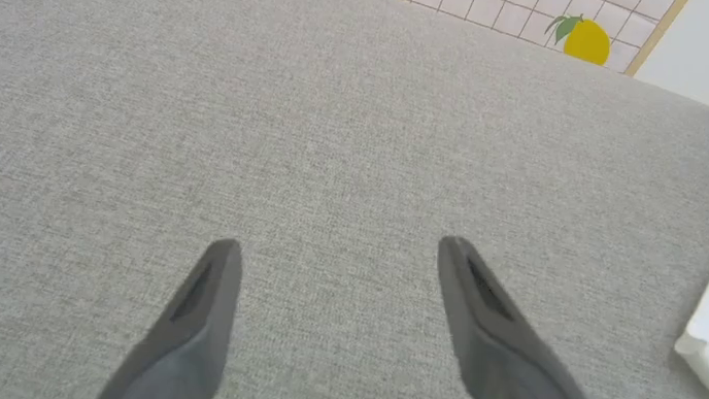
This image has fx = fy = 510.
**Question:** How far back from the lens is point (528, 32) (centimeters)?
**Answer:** 88.1 centimeters

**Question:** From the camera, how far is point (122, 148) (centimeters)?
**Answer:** 19.3 centimeters

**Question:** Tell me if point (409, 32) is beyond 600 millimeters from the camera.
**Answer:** nope

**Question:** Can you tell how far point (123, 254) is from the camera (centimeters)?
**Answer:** 16.2 centimeters

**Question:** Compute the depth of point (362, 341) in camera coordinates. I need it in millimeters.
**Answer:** 162 millimeters

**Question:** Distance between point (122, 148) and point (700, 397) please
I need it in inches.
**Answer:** 9.2 inches

